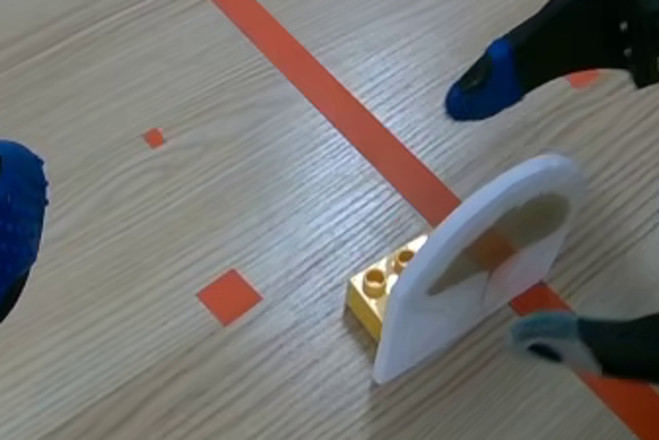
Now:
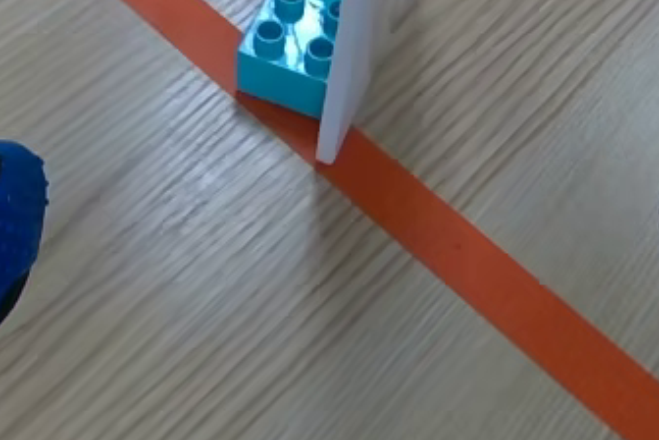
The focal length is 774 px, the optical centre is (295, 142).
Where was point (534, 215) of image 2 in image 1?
[618, 308]
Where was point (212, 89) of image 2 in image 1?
[397, 197]
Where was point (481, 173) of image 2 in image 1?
[582, 275]
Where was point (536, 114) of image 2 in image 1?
[626, 237]
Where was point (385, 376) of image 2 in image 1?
[504, 404]
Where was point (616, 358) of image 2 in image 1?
out of view
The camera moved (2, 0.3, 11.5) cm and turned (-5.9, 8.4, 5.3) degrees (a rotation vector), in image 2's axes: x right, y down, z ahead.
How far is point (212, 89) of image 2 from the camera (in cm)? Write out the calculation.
Match in image 1: (397, 197)
Lens distortion: small
With the camera's turn undone = (397, 197) rotated by (5.9, -8.4, -5.3) degrees = (284, 113)
Parallax in x = 284 - 212 = 72 px
Pixels from centre = 284 - 295 = -11 px
Depth = (focal length × move right - pixels from centre × move ahead) / parallax = (774 × 2 - (-11) × 11.5) / 72 = (1548 - (-126.5)) / 72 = 1674.5 / 72 = 23.3 cm
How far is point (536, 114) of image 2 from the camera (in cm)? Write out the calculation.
Match in image 1: (626, 237)
Lens distortion: small
With the camera's turn undone = (626, 237) rotated by (5.9, -8.4, -5.3) degrees = (501, 130)
Parallax in x = 501 - 536 = -35 px
Pixels from centre = 501 - 295 = 206 px
Depth = (focal length × move right - pixels from centre × move ahead) / parallax = (774 × 2 - 206 × 11.5) / (-35) = (1548 - 2369) / (-35) = -821 / (-35) = 23.5 cm
